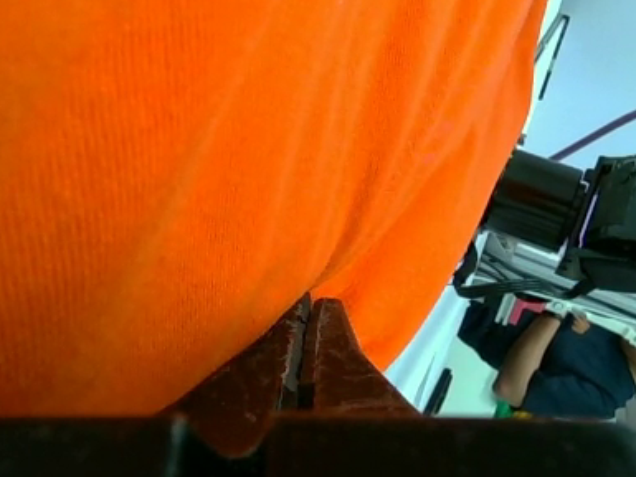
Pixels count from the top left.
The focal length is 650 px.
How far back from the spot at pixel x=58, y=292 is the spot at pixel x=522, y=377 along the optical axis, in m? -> Around 1.747 m, I think.
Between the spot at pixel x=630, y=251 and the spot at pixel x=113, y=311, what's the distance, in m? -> About 0.373 m.
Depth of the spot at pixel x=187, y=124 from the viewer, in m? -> Around 0.096 m.
